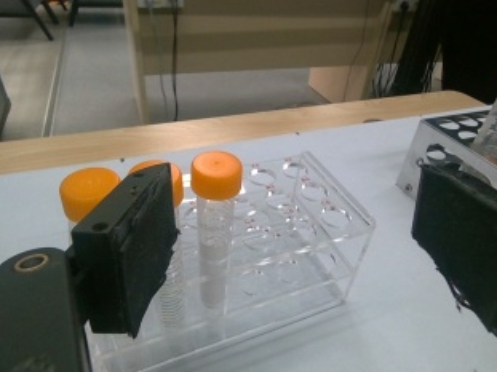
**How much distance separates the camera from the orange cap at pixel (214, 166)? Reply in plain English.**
Seen from the camera, the orange cap at pixel (214, 166) lies at a depth of 13.9 centimeters.

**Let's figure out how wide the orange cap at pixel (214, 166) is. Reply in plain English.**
Side to side, the width of the orange cap at pixel (214, 166) is about 1.9 centimeters.

